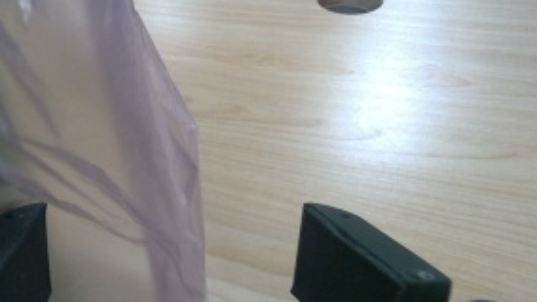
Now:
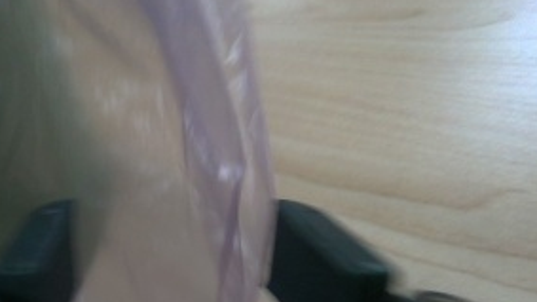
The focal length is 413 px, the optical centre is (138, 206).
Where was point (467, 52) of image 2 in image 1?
[357, 160]
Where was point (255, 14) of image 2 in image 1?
[191, 109]
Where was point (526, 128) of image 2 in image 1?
[402, 226]
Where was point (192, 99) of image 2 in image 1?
[152, 193]
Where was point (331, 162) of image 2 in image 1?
[272, 252]
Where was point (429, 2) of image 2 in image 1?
[326, 114]
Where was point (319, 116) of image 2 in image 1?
[257, 210]
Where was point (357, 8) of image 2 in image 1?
[273, 113]
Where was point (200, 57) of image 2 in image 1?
[153, 153]
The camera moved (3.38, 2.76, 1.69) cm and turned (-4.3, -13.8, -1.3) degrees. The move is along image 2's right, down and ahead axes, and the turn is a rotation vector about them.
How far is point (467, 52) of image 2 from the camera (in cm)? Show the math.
Same point in image 1: (357, 160)
Lens distortion: small
With the camera's turn undone = (357, 160) rotated by (4.3, 13.8, 1.3) degrees = (512, 124)
Parallax in y = 124 - 52 = 72 px
Pixels from centre = 124 - 206 = -82 px
Depth = (focal length × move down - pixels from centre × move ahead) / parallax = (413 × 2.76 - (-82) × 1.69) / 72 = (1139.88 - (-138.58)) / 72 = 1278.46 / 72 = 17.8 cm
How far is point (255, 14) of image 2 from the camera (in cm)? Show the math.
Same point in image 1: (191, 109)
Lens distortion: small
With the camera's turn undone = (191, 109) rotated by (4.3, 13.8, 1.3) degrees = (303, 71)
Parallax in y = 71 - 14 = 57 px
Pixels from centre = 71 - 206 = -135 px
Depth = (focal length × move down - pixels from centre × move ahead) / parallax = (413 × 2.76 - (-135) × 1.69) / 57 = (1139.88 - (-228.15)) / 57 = 1368.03 / 57 = 24.0 cm
